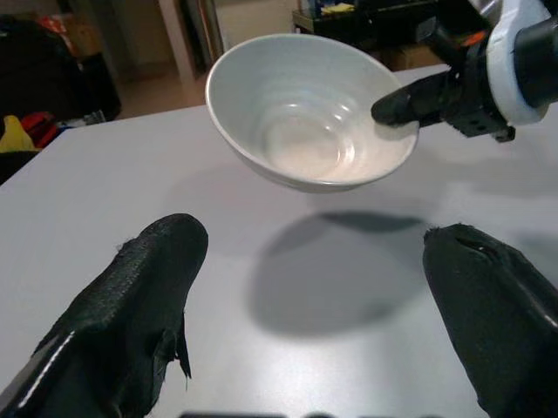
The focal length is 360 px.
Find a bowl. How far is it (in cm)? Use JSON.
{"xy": [291, 97], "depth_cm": 31.7}
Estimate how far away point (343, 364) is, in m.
0.219
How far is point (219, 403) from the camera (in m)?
0.209
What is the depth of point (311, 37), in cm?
30.1
